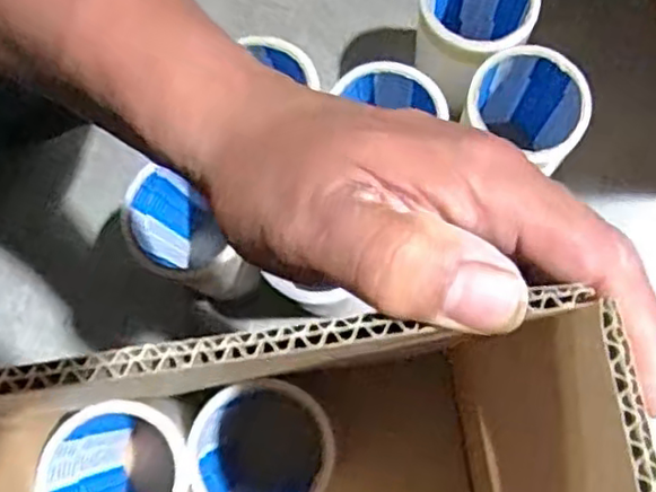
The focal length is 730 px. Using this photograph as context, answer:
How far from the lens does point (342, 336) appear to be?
0.18 meters

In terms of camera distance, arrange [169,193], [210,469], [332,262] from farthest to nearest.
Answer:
[169,193], [210,469], [332,262]

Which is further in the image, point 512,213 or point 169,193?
point 169,193

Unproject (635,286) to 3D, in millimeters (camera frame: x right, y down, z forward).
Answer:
(79, 10, 183)

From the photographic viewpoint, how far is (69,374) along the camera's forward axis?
0.18m

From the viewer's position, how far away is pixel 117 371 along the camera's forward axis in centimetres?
17.9

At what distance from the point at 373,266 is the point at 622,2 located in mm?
601

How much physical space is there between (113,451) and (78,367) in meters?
0.44

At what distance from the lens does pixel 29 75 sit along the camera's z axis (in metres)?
0.27

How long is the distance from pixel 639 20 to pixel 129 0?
55.9 centimetres

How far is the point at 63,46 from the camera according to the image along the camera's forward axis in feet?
0.77

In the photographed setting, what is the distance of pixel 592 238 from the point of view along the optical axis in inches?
7.20

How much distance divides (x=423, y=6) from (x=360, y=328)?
42.5 cm

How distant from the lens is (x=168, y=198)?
57.4 centimetres

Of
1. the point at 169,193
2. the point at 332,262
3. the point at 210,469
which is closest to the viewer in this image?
the point at 332,262

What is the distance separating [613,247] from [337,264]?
0.07 metres

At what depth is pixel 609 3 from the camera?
0.66m

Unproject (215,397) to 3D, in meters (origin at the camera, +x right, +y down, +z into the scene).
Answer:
(-0.070, 0.095, 0.477)

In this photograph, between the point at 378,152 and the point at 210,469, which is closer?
the point at 378,152

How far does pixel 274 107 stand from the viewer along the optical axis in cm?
21.4

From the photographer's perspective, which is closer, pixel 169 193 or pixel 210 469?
pixel 210 469

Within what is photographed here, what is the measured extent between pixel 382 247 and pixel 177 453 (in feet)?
1.17

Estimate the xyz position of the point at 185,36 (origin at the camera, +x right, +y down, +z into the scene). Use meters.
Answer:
(-0.044, -0.066, 0.229)
